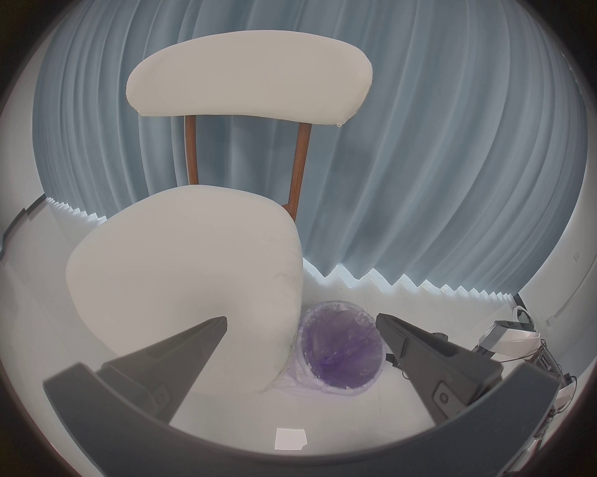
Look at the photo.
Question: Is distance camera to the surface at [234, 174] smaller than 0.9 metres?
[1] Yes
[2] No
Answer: 1

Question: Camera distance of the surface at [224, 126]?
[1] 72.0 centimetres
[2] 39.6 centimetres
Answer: 2

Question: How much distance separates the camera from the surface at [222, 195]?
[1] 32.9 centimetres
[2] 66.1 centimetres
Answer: 1

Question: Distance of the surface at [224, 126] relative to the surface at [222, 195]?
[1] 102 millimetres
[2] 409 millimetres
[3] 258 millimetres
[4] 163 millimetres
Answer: 3

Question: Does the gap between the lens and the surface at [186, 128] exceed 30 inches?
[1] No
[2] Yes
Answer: 1

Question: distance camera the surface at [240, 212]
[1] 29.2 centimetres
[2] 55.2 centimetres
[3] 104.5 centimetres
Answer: 1

